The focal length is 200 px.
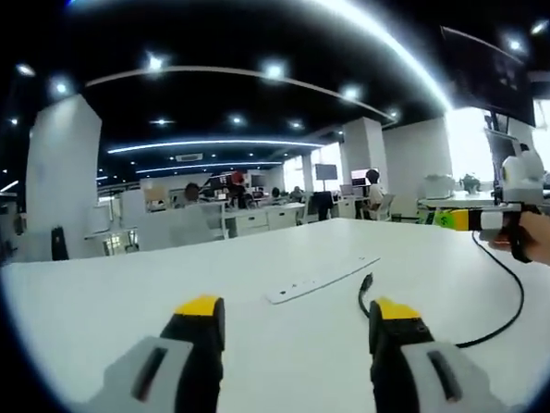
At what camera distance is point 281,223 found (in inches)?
96.84

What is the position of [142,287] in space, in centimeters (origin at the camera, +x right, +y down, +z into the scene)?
(-32.5, 19.2, 36.3)

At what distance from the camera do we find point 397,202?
462.8 cm

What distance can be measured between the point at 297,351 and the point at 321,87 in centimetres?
344.1

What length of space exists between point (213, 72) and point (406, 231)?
320.6 cm

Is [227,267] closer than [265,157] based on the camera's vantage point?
Yes

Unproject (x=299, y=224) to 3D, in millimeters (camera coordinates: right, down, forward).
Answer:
(329, 248, 2661)

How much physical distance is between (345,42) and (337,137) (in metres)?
4.167

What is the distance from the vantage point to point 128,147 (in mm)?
3740

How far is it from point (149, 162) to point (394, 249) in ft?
20.361

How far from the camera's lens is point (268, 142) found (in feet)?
16.831

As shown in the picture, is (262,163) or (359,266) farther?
(262,163)

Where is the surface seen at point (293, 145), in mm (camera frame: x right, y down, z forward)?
(547, -1848, 5756)

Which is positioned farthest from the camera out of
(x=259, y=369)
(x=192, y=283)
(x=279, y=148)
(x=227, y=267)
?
(x=279, y=148)

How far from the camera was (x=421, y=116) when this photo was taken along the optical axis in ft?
11.535

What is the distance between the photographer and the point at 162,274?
1.495 feet

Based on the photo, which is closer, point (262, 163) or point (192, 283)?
point (192, 283)

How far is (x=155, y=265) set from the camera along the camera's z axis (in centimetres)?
53.3

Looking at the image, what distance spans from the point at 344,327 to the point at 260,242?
1.887 feet

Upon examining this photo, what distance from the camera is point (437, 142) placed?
330.7 cm

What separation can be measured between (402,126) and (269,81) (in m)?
3.805

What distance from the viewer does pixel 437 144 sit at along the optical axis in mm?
3323

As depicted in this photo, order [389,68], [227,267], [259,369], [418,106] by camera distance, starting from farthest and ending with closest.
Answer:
[418,106]
[389,68]
[227,267]
[259,369]
